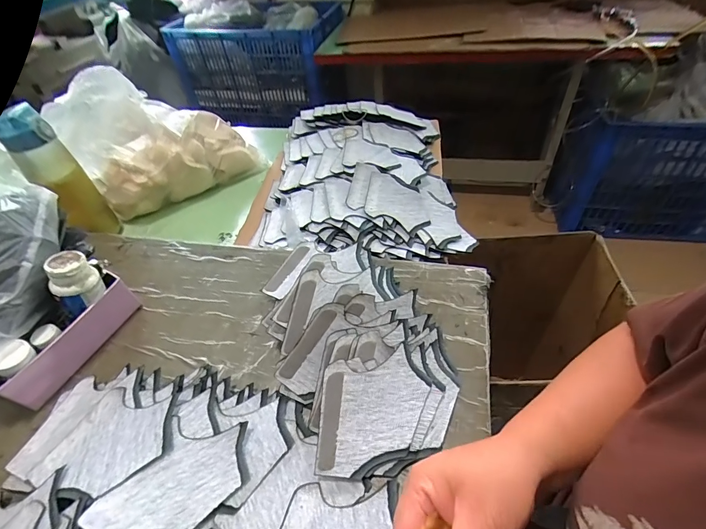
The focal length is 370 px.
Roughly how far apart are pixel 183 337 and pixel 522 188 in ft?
6.039

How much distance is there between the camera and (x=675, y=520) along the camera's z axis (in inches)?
7.24

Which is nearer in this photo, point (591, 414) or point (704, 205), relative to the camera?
point (591, 414)

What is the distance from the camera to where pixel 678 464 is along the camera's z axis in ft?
0.652

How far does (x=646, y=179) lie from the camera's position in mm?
1364

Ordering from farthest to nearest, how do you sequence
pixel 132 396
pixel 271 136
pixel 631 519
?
pixel 271 136 > pixel 132 396 > pixel 631 519

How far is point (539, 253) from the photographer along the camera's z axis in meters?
0.758

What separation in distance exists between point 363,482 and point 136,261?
0.461 meters

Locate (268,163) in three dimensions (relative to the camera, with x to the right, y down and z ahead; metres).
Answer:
(-0.186, -0.222, 0.806)

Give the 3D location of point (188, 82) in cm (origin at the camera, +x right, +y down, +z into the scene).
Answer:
(-67.4, -74.6, 149.4)

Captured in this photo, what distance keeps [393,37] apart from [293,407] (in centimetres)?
134.0

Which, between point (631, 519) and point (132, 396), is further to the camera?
point (132, 396)

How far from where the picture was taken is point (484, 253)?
0.747m

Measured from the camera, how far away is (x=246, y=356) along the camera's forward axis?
0.447 metres

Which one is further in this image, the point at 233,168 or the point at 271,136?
the point at 271,136

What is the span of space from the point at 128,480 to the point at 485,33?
4.711 ft

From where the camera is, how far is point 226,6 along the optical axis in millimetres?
1428

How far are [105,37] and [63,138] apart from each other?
3.663 ft

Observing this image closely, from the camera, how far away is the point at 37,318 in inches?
16.67

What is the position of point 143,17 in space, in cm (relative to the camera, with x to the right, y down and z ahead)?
(-80.4, -94.6, 140.0)

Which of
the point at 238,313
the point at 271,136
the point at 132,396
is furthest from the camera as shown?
the point at 271,136

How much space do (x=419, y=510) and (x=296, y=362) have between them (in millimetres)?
202

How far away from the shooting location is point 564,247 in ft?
2.476
